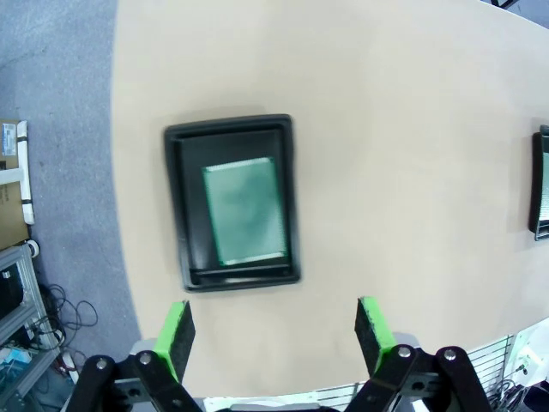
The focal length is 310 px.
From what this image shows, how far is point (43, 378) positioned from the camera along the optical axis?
134.4 cm

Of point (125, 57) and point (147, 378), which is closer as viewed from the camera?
point (147, 378)

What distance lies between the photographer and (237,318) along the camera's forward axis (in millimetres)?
382

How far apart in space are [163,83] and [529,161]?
0.556 m

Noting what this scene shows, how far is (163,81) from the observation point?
321mm

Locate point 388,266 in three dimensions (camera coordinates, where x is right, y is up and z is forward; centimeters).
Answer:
(14.9, -7.5, 38.7)

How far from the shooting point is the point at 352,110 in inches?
13.62

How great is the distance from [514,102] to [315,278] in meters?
0.415

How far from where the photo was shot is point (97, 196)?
1177 mm

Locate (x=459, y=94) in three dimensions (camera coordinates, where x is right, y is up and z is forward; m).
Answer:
(0.253, 0.159, 0.353)

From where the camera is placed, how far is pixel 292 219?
1.095 ft

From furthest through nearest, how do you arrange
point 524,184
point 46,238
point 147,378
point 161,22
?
point 46,238, point 524,184, point 161,22, point 147,378

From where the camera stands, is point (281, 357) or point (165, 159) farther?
point (281, 357)

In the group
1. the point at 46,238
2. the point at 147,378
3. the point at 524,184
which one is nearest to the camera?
the point at 147,378

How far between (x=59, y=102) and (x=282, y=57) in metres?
1.258

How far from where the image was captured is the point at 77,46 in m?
1.033

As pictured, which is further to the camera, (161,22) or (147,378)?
(161,22)

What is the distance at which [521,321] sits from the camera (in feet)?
1.451

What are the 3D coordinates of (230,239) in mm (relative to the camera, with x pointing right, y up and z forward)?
(-53, -35, 359)

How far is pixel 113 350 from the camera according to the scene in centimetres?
132.8

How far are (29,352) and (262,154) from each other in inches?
64.03

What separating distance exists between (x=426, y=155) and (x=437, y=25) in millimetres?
190

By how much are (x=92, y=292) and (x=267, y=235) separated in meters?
1.296
